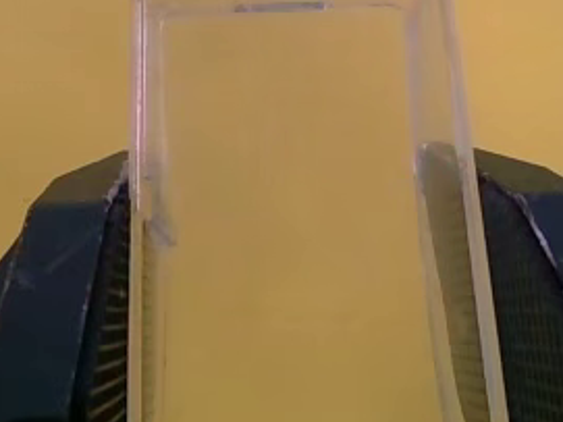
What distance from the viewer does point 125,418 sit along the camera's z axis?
75mm

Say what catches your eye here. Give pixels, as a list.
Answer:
- clear cover (302, 238)

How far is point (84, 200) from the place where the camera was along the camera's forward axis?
78 millimetres

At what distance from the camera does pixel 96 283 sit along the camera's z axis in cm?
6.9

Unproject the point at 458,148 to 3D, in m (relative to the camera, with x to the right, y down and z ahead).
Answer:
(0.020, -0.007, 0.095)

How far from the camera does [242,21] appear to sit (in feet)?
0.38

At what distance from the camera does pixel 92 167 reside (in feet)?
0.29

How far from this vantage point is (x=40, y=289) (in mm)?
68

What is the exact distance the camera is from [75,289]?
68mm

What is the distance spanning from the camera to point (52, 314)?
6.6cm

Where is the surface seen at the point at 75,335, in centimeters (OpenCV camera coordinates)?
(-1.6, 1.0, 6.5)
